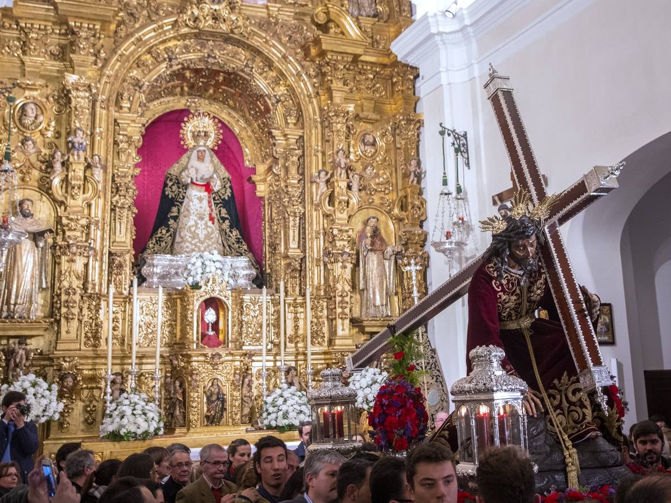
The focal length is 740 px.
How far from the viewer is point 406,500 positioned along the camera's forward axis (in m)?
3.24

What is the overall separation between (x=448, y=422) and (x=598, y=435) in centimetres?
84

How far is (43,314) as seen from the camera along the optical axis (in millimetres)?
10708

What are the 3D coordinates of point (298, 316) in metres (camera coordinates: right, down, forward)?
(-0.60, 1.05, 12.08)

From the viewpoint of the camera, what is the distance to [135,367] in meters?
10.4

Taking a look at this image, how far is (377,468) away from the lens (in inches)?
129

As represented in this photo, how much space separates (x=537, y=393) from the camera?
424 centimetres

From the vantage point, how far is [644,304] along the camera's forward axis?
11.0 metres

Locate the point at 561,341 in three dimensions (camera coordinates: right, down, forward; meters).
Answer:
(1.39, 0.55, 4.55)

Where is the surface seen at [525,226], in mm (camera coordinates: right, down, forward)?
(1126, -148, 4409)

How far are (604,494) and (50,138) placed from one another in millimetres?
9881

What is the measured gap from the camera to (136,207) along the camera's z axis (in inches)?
504

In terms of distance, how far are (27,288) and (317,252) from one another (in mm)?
4423

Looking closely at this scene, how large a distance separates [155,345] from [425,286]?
447 centimetres

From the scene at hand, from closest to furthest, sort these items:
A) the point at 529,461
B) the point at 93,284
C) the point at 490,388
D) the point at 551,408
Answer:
1. the point at 529,461
2. the point at 490,388
3. the point at 551,408
4. the point at 93,284

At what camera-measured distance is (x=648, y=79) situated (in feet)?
26.8

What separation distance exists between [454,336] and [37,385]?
570cm

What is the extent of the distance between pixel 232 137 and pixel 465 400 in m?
10.7

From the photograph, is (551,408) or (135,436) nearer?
(551,408)

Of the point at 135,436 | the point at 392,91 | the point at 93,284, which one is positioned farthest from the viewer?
the point at 392,91

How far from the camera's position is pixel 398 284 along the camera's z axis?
1248cm

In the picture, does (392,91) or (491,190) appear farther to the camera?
(392,91)

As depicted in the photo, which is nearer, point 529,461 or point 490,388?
point 529,461
